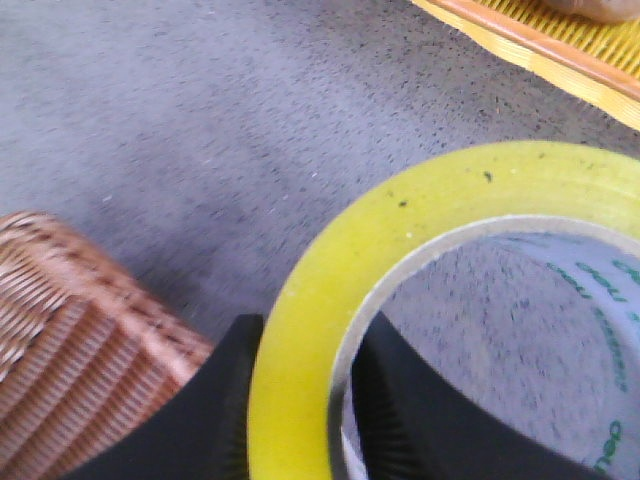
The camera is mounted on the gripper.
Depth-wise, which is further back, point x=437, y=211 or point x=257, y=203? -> point x=257, y=203
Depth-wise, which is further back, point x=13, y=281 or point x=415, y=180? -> point x=13, y=281
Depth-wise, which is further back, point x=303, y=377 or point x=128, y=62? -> point x=128, y=62
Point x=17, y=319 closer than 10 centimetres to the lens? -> no
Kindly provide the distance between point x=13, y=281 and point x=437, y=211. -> 25.7 centimetres
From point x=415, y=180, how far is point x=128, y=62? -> 32.3 centimetres
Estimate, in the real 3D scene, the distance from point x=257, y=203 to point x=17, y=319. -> 14.9 centimetres
